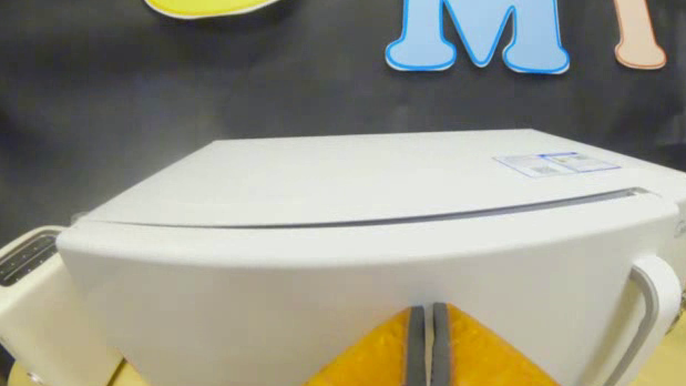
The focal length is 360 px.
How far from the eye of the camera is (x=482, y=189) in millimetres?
206

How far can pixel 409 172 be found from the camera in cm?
25.6

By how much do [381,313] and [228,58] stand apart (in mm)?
486

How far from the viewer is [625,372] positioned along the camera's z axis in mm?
140

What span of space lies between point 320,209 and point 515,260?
0.103 meters

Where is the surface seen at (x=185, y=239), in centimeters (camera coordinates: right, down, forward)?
(-7.6, 2.6, 15.6)

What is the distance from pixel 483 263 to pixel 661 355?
0.418 m

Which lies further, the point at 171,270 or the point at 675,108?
the point at 675,108

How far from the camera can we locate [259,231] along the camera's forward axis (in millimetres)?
165

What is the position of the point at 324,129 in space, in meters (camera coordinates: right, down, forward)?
(-0.031, -0.111, 0.545)

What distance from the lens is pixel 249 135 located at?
0.530 meters

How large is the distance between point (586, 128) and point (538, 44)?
22.0 centimetres

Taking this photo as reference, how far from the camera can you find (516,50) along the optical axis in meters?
0.536

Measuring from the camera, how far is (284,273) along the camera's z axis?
14.5 centimetres

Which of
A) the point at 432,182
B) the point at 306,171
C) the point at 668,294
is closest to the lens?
the point at 668,294

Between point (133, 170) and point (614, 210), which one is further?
point (133, 170)

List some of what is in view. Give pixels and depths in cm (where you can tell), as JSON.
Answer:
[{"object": "white toaster", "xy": [28, 313]}, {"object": "white microwave oven", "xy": [380, 207], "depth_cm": 18.8}]

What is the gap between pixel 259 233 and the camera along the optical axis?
0.162 metres
